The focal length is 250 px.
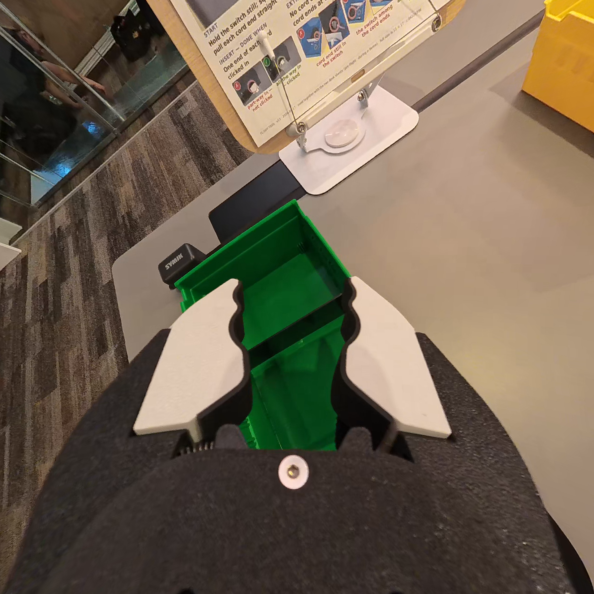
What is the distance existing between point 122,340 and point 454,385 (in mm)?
1853

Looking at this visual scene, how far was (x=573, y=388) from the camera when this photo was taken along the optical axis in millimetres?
263

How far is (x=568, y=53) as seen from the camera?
300 millimetres

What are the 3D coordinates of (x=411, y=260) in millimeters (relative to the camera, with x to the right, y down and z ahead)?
(166, -53, 360)

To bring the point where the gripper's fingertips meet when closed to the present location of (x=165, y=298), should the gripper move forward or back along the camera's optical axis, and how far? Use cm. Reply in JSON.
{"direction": "forward", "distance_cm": 35.5}

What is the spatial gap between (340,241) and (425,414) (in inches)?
14.43

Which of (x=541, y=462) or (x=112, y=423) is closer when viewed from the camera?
(x=112, y=423)

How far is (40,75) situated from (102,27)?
1.133 meters

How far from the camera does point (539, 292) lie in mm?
298

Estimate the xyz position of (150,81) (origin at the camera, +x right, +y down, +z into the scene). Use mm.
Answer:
(-1403, -2060, 2386)

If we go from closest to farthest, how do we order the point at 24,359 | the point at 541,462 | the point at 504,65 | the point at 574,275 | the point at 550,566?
the point at 550,566 → the point at 541,462 → the point at 574,275 → the point at 504,65 → the point at 24,359

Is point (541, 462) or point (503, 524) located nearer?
point (503, 524)

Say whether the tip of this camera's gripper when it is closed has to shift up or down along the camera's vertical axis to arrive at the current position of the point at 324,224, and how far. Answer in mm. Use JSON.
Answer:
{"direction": "up", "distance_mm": 116}

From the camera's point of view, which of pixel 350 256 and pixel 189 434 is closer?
pixel 189 434

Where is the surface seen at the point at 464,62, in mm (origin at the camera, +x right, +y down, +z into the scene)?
(288, -404, 429)

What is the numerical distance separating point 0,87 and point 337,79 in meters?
3.960

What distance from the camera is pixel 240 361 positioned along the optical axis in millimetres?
78

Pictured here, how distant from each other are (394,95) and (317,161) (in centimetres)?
18.3

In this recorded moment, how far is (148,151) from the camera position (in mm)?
2093

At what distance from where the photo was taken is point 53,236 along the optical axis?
222.4 cm

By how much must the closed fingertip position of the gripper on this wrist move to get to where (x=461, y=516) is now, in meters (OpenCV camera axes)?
(0.030, 0.047, -0.100)

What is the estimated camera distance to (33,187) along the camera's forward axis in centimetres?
262.0

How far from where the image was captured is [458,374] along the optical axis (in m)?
0.075

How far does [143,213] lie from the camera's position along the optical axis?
72.76 inches

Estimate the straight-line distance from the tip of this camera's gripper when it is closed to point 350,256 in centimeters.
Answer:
27.0

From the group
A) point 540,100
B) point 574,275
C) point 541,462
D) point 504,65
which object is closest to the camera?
point 541,462

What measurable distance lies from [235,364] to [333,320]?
0.302m
